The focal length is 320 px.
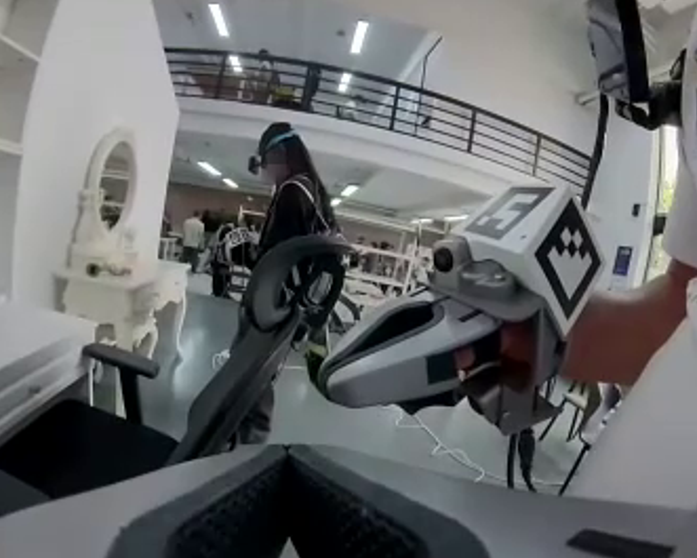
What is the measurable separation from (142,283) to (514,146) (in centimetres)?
572.4

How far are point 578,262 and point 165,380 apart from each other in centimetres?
229.0

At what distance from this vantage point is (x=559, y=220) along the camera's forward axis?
0.587ft

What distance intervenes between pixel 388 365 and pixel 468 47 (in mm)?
6427

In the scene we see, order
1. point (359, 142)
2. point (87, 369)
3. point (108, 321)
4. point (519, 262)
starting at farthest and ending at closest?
point (359, 142) → point (108, 321) → point (87, 369) → point (519, 262)

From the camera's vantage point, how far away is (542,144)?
5.059 meters

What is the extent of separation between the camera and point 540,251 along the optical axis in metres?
0.174

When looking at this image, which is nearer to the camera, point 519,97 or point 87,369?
point 87,369

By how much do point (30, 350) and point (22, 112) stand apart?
2.589 feet

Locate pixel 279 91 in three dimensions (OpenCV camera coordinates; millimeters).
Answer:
(-1006, -2990, 4525)

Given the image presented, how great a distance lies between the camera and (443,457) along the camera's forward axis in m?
1.853

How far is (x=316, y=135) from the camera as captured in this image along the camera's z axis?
4.387 metres

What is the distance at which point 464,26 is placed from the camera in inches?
182.53

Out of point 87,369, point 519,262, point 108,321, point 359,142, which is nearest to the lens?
point 519,262

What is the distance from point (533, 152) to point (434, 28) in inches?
104.25

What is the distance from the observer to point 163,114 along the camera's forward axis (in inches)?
80.41

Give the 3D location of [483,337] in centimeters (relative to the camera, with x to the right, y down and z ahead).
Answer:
(8.4, 3.6, 19.3)

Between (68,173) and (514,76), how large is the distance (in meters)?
6.471

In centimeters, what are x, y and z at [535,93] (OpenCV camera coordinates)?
(341.8, -325.2, 496.9)

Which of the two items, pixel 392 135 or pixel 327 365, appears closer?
pixel 327 365

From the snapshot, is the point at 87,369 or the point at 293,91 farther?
the point at 293,91

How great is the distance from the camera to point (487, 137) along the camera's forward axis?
4.895m

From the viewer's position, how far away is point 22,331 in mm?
560
